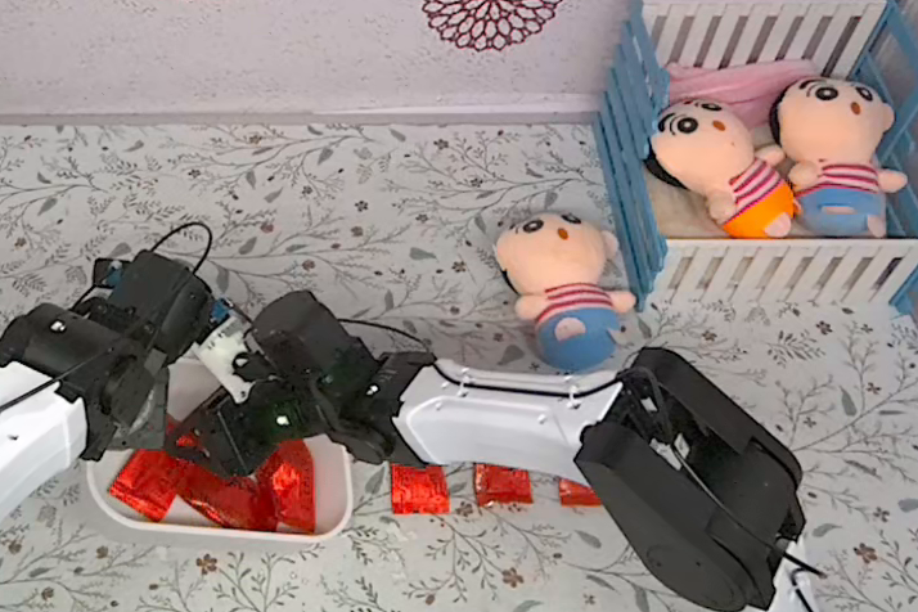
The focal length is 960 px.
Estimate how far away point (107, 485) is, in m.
0.837
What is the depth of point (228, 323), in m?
0.827
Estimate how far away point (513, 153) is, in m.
1.210
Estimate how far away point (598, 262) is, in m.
1.013
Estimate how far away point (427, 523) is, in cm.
90.4
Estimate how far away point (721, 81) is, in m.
1.130
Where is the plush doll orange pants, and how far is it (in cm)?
(706, 145), 102.8 cm
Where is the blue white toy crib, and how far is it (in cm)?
(755, 152), 104.7 cm
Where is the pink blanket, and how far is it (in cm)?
(755, 90), 112.2 cm
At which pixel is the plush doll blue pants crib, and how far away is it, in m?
(836, 129), 1.017 m
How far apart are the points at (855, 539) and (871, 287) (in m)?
0.284
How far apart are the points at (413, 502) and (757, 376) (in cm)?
39.5
